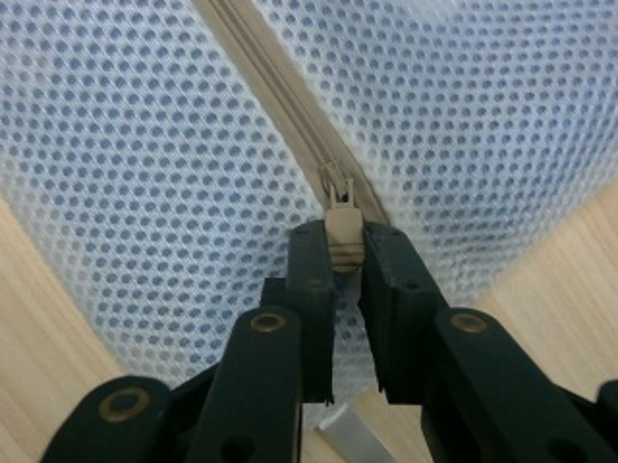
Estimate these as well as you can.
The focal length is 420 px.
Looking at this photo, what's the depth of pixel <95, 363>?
It's roughly 13 cm from the lens.
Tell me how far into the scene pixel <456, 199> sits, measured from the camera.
About 11 cm.
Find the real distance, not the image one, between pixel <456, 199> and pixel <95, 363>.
About 12 cm apart.
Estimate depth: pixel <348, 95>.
Around 11 cm.
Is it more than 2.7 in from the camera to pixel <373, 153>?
Yes
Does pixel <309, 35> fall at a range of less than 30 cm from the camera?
Yes
